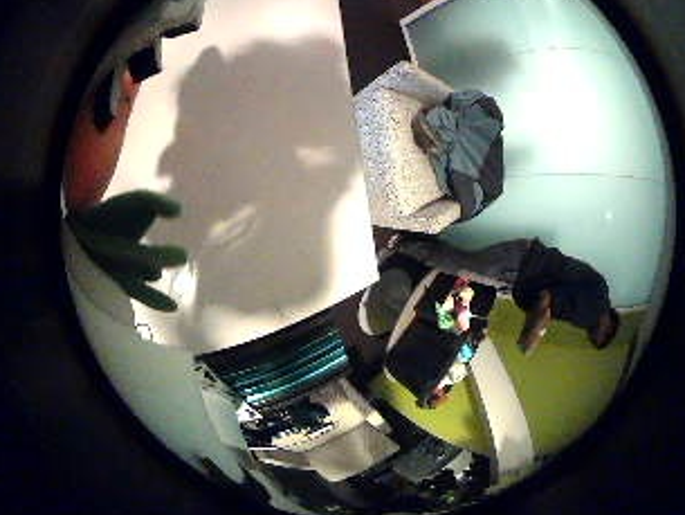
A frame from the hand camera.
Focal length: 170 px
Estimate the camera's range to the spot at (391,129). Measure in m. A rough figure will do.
0.59 m
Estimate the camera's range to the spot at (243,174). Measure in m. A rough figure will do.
0.15 m
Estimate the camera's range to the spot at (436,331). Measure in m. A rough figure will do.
0.74 m
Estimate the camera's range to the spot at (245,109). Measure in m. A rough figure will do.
0.13 m
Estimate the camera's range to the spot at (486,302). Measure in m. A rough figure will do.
1.08 m
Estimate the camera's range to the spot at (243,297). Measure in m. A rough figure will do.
0.19 m
